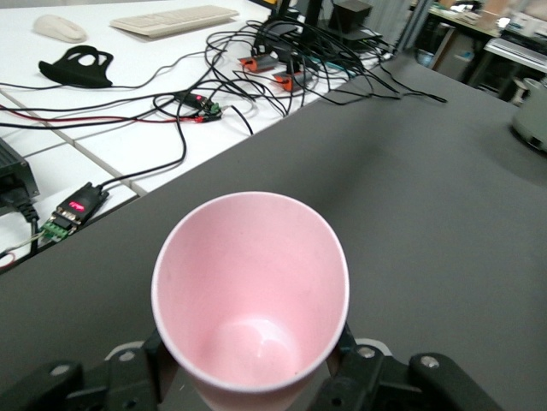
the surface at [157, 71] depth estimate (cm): 73
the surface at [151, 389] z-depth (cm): 9
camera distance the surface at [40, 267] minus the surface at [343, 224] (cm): -15
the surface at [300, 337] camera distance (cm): 18
